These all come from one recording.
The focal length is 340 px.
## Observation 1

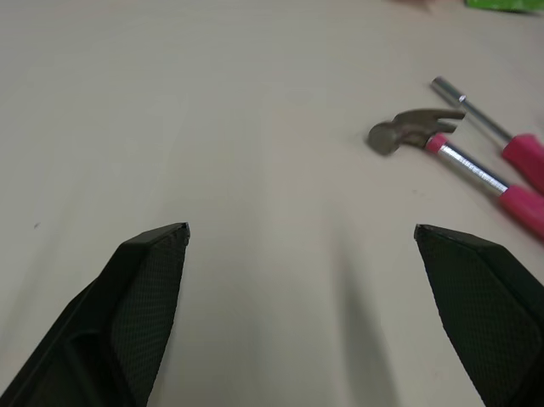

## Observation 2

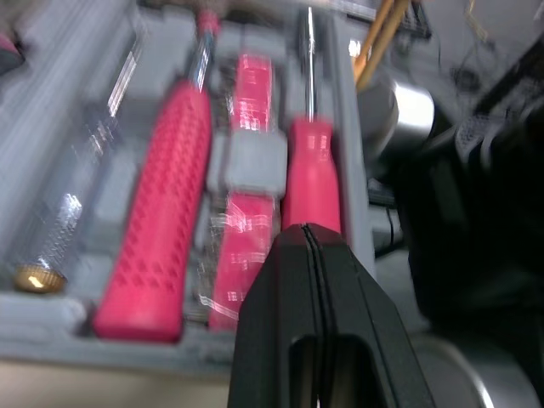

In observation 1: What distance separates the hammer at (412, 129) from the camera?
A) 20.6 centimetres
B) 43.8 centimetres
A)
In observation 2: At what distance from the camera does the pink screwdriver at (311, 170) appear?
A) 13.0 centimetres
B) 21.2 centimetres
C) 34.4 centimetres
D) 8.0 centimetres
A)
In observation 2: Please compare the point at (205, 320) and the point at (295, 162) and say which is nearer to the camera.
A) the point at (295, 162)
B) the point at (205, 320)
B)
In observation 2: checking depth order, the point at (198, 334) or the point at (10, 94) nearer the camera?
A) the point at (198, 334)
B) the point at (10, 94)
A)
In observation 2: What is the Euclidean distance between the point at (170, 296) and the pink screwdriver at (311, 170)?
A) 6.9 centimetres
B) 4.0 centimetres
A)
